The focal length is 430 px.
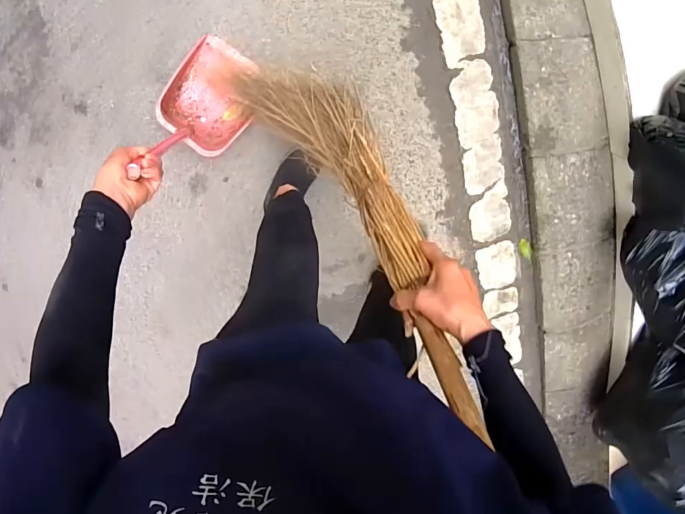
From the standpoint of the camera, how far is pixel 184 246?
4.277ft

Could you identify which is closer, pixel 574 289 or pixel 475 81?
pixel 475 81

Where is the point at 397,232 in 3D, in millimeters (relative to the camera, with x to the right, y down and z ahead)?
(78, -34, 603)

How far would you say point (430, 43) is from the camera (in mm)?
1097

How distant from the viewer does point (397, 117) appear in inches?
46.41

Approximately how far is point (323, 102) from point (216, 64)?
42.3cm

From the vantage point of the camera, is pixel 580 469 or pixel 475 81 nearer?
pixel 475 81

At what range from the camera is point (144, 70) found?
107.2 cm

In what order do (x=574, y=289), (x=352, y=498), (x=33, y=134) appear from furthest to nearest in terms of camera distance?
(x=574, y=289)
(x=33, y=134)
(x=352, y=498)

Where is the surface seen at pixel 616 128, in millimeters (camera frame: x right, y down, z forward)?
(853, -386, 1102)

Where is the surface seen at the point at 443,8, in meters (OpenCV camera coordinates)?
(0.290, -0.692, 1.050)

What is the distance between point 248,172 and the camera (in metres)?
1.221

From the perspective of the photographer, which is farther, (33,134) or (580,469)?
(580,469)

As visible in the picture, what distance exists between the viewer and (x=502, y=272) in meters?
1.422

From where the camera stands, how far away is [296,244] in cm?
86.5

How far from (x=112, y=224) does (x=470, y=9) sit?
3.579ft

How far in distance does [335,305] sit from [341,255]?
18.5 centimetres

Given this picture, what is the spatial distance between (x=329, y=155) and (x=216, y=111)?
498mm

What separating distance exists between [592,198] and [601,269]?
320 millimetres

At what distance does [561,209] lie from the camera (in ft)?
4.192

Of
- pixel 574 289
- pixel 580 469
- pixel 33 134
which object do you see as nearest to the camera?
pixel 33 134

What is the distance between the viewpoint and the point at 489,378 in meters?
0.441

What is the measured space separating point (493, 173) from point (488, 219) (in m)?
0.155
